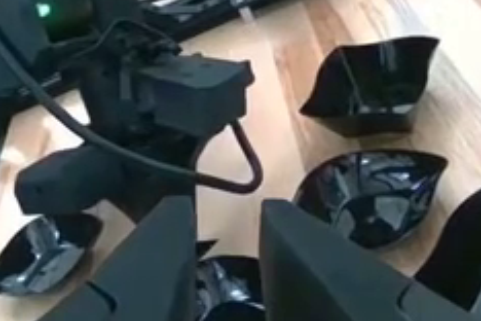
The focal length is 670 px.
1. is the black mini plate at pixel <371, 85> over 7 inches wide
Write 1 for yes and 0 for no.
0
2. How far off is the small glossy black plate at pixel <50, 243> from whoever took this picture? (Unit: inches)
Roughly 20.9 inches.
3. Give the depth of the black mini plate at pixel <371, 85> relative to the camera. (Unit: inches)
Roughly 20.0 inches.
